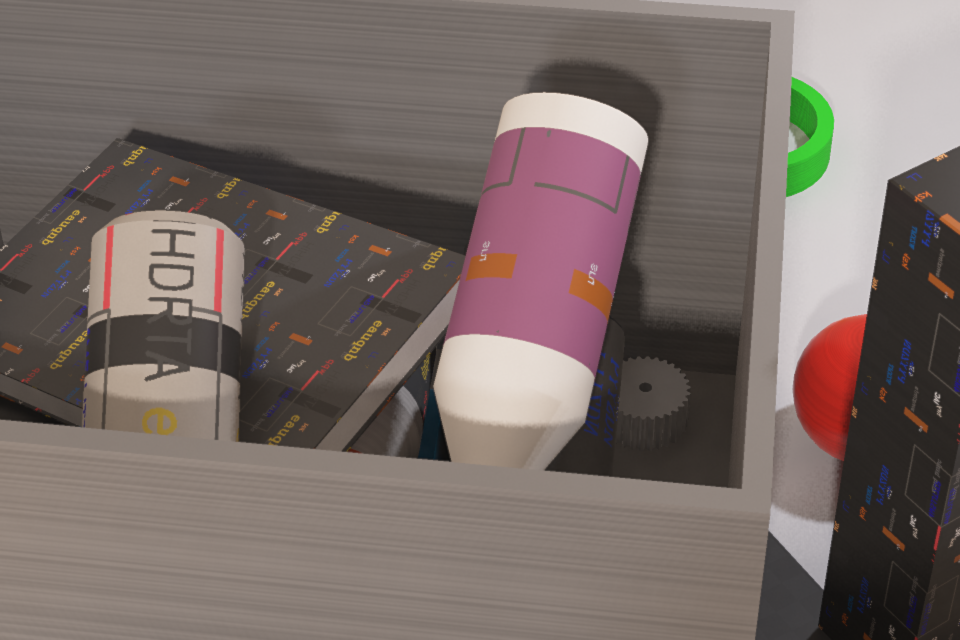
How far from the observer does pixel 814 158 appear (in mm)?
1153

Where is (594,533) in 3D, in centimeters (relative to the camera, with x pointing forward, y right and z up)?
(70.8, 4.0, -7.4)

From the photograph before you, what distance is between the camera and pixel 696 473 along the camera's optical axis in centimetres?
99.8

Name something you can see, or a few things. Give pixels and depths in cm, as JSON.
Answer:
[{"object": "bottle", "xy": [538, 280], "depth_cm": 78.0}]

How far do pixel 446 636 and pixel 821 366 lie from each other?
0.966 ft

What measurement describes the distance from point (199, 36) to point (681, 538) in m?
0.378

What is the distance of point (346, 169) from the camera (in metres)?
0.991

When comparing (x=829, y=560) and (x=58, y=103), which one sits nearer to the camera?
(x=829, y=560)

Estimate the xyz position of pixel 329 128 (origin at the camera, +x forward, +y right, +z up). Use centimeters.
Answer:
(97.5, -7.2, 9.1)

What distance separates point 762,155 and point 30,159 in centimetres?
38.2

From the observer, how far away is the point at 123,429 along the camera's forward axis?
77.0cm

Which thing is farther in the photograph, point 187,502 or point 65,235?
point 65,235

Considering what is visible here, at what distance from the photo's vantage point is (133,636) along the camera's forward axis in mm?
785

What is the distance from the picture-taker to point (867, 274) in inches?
43.72

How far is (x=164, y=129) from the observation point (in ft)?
3.248

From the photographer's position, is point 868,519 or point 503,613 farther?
point 868,519

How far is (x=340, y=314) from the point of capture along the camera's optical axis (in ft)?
2.772

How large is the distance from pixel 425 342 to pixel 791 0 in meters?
0.552
